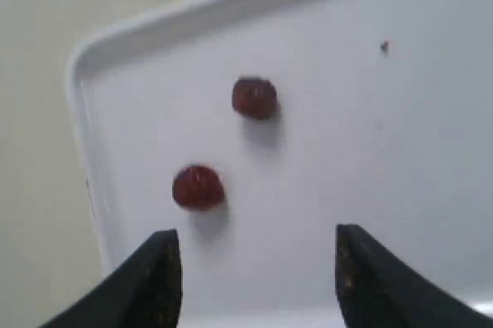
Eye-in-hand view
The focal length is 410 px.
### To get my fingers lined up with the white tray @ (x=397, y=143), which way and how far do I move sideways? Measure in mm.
Estimate: 74 millimeters right.

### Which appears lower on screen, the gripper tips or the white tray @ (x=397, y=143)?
The gripper tips are lower in the 2D image.

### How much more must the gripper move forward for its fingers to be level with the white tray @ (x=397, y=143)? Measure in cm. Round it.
That'd be 10 centimeters.

